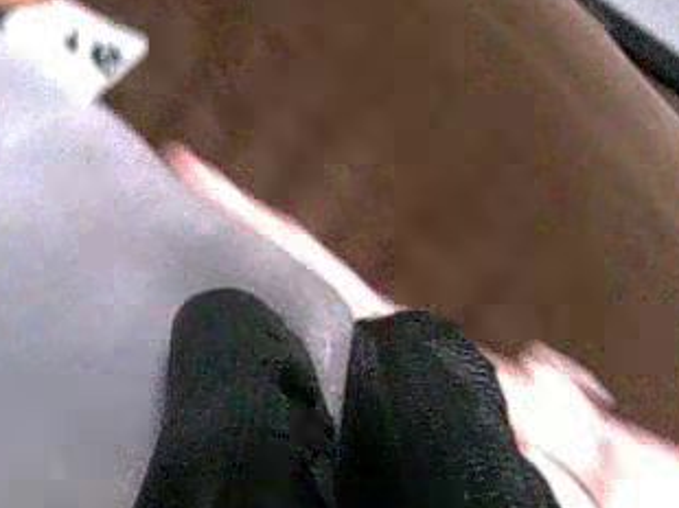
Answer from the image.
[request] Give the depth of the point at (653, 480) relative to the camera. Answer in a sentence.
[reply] Seen from the camera, the point at (653, 480) lies at a depth of 387 mm.
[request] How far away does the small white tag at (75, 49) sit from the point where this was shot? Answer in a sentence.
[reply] The distance from the camera to the small white tag at (75, 49) comes out to 400 mm.
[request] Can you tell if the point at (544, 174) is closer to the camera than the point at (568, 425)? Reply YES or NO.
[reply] NO.
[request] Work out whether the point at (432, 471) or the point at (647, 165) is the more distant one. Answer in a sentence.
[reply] Comparing how far the point at (432, 471) and the point at (647, 165) are from the camera, the farther is the point at (647, 165).
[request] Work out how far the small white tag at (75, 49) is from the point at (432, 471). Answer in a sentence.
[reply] The real-world distance between the small white tag at (75, 49) and the point at (432, 471) is approximately 376 mm.
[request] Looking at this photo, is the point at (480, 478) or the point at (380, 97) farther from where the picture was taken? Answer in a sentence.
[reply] Out of the point at (480, 478) and the point at (380, 97), the one further from the camera is the point at (380, 97).
